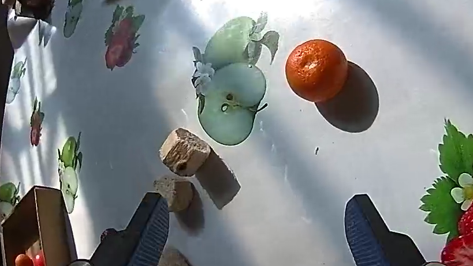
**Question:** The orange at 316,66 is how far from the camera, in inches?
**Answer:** Its depth is about 7.0 in.

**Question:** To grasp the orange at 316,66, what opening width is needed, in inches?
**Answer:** 1.3 in, roughly.

